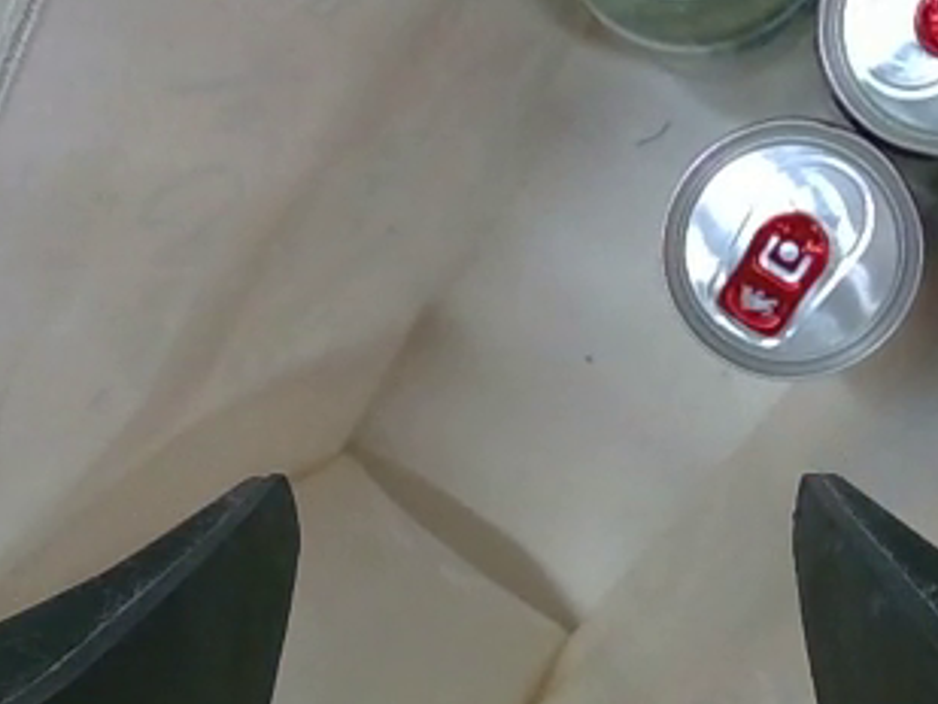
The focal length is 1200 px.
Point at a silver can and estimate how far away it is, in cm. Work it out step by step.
Position in the image: (793, 247)
Edges: (734, 134), (848, 362)
Size in the image = √((848 − 734)² + (362 − 134)²) = 255 px
True size ≈ 5.0 cm
Distance = focal length × true size / size in the image = 1200 × 5.0 / 255 = 23.5 cm
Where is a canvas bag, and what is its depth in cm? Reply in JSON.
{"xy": [210, 125], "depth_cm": 21.3}
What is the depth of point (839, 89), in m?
0.230
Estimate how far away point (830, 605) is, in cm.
12.7
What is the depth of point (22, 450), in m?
0.221
